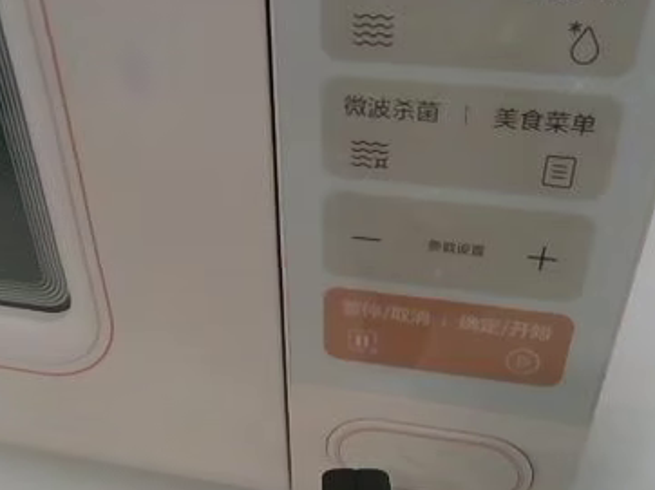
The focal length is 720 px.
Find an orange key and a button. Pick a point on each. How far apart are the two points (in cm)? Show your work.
Orange key: pixel (444, 335), depth ≈ 16.9 cm
Button: pixel (429, 461), depth ≈ 19.5 cm
Gap across the image ≈ 3.8 cm
Depth gap = 19.5 − 16.9 = 2.6 cm
Distance = √(gap across the image² + depth gap²) = √(3.8² + 2.6²) = 4.6 cm
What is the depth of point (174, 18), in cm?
14.2
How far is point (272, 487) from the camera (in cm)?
21.9
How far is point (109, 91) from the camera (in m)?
0.155
